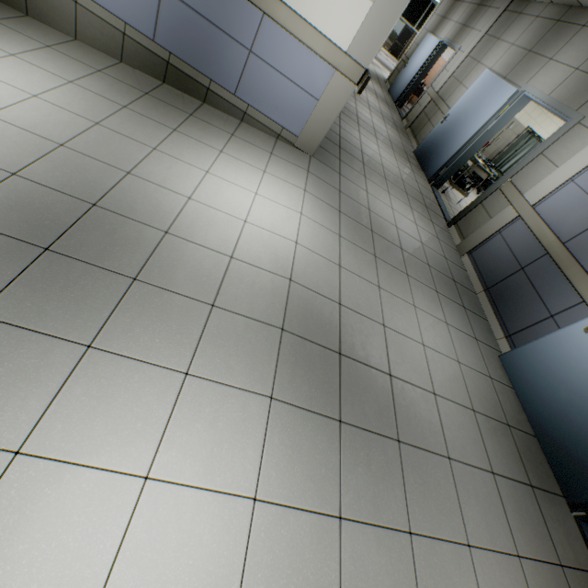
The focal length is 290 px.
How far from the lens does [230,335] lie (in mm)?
1880

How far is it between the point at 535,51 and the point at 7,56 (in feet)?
26.1

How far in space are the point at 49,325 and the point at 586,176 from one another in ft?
18.4

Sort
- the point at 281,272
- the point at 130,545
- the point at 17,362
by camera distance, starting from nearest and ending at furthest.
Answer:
1. the point at 130,545
2. the point at 17,362
3. the point at 281,272

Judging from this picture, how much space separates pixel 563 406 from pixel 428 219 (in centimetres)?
339

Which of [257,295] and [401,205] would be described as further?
[401,205]

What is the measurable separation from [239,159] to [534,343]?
381 centimetres

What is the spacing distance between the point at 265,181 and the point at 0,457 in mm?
2901

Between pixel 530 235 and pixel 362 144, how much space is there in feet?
10.8

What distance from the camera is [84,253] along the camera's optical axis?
182 cm

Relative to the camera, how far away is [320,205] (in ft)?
11.2

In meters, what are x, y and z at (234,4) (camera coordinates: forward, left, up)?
(3.07, 0.62, 3.03)

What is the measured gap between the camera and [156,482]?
1.29 meters

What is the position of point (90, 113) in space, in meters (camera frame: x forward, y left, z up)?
(2.69, 1.86, 1.65)

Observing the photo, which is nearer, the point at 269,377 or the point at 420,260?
the point at 269,377

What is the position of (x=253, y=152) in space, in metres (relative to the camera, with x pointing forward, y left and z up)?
(3.49, 0.49, 1.69)

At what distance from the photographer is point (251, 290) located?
218 cm

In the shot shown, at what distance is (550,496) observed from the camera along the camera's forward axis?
8.39 feet

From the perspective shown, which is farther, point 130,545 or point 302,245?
point 302,245

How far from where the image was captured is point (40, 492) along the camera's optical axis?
1137 millimetres

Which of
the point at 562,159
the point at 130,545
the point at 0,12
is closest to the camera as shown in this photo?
the point at 130,545

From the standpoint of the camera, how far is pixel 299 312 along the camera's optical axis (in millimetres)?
2258

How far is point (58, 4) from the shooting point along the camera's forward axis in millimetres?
3203
